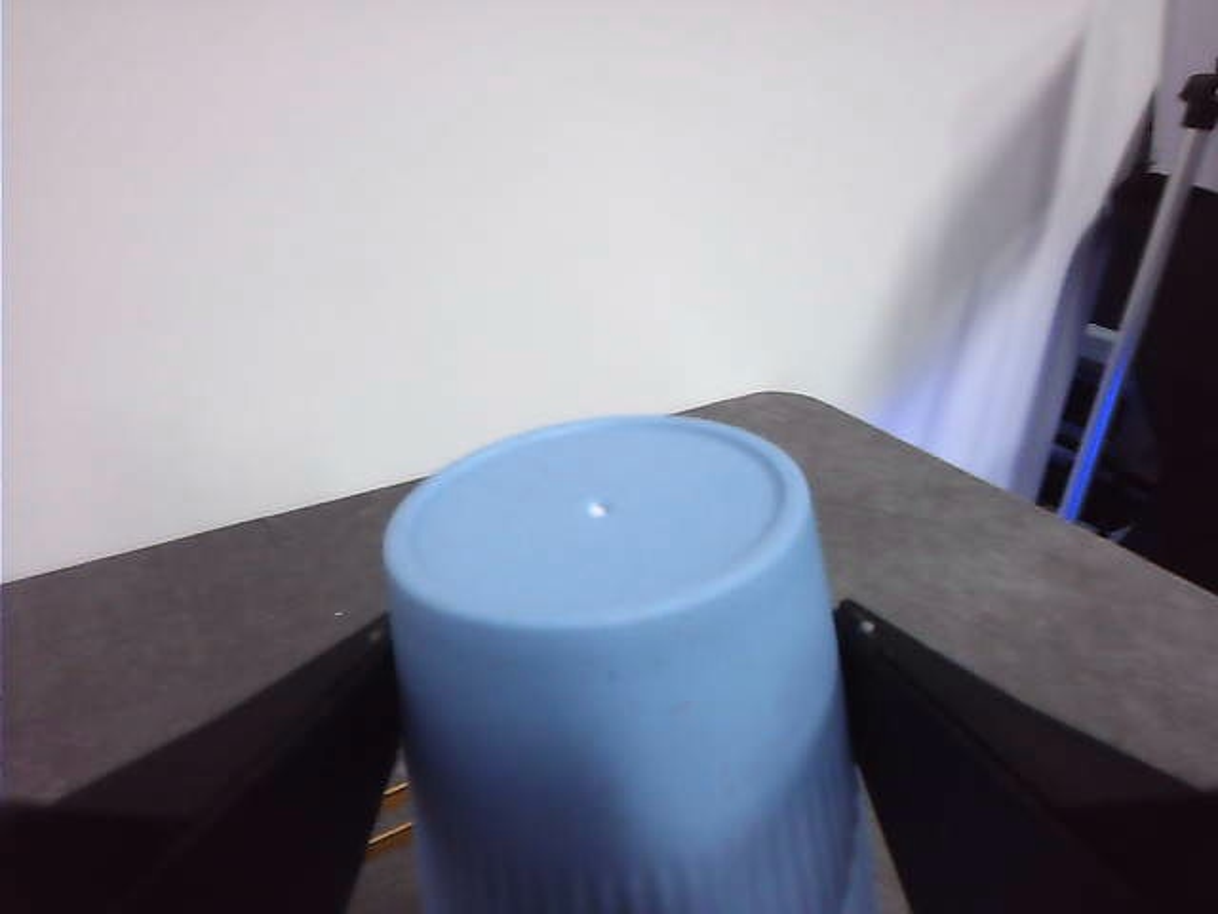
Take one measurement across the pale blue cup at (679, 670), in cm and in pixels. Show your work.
Actual size ≈ 5.5 cm
Opposite edges: (401, 702), (836, 653)
Apparent size = sqrt((836 - 401)^2 + (702 - 653)^2) = 438 px
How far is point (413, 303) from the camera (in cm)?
64.7
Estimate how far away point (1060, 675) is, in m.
0.563
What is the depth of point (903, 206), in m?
0.892
